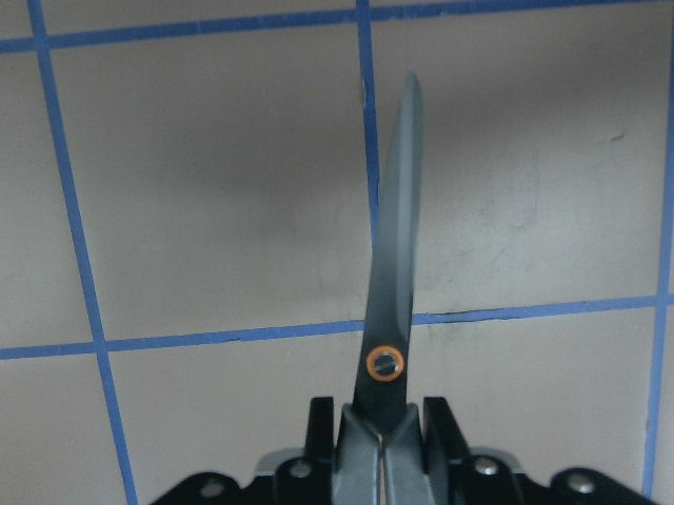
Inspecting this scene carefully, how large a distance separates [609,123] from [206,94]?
31.4 cm

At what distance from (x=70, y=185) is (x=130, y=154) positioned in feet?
0.182

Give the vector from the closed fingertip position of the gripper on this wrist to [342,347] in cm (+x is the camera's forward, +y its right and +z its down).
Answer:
(25.8, -1.1, 2.4)

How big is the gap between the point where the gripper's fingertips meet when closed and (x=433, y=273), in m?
0.257

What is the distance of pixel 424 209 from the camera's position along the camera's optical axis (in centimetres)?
39.4

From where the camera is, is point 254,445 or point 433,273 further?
point 254,445

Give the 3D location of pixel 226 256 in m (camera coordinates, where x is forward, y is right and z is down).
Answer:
(0.399, -0.094, 0.004)

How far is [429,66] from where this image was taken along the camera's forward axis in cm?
37.0

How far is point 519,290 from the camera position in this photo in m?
0.410

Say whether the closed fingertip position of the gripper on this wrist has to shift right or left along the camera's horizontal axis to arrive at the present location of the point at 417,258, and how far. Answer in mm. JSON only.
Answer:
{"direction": "right", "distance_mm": 51}

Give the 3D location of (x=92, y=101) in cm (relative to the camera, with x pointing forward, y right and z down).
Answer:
(37.2, -19.1, -11.5)

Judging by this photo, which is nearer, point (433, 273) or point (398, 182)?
point (398, 182)

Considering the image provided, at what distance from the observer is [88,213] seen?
390 millimetres

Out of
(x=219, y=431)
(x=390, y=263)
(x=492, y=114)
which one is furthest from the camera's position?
(x=219, y=431)

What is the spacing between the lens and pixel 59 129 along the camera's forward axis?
1.233ft

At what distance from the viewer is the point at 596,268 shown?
40.7 centimetres

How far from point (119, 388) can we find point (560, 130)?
16.75 inches

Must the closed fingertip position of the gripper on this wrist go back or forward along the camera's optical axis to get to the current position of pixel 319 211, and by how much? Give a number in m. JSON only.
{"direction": "forward", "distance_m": 0.232}

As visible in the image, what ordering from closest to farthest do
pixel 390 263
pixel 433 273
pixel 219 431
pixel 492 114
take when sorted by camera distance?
pixel 390 263 < pixel 492 114 < pixel 433 273 < pixel 219 431

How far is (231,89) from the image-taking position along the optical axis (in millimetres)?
372

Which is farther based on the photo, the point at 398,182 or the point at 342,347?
the point at 342,347

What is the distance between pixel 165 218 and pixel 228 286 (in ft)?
0.244

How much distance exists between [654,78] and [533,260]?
16.7cm

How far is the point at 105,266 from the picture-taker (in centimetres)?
40.0

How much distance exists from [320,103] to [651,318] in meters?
0.333

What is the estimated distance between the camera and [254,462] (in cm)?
44.0

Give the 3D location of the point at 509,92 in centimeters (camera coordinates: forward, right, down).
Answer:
(37.6, 12.9, -12.3)
